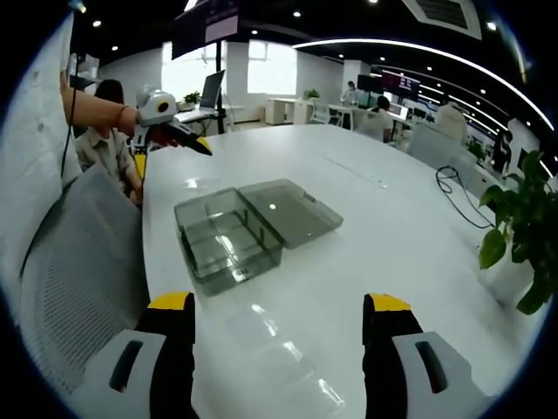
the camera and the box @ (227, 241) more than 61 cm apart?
no
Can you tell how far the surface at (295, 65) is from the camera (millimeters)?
4244 mm
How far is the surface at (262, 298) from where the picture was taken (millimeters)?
209 mm
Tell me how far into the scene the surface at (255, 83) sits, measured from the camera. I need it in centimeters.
411.4 cm
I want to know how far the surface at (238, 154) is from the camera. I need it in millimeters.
596 mm
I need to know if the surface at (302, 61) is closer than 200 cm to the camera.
no
